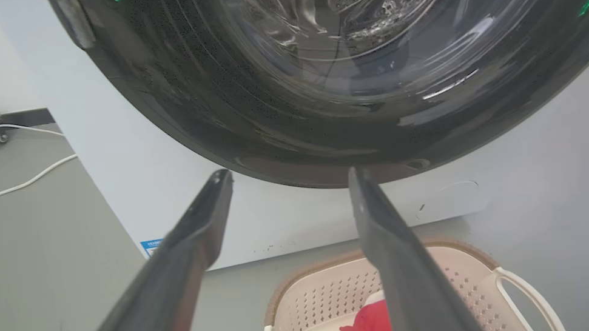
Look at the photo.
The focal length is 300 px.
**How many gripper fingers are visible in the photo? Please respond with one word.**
Two

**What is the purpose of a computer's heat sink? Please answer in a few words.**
To draw heat away from components.

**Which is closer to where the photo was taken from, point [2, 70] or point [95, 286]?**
point [95, 286]

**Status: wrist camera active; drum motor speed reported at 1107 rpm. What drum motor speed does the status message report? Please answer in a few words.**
1107 rpm

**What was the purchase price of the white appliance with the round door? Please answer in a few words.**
The photo cannot show that.

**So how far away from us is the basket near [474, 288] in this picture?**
399 millimetres

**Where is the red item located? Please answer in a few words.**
In the pink basket.

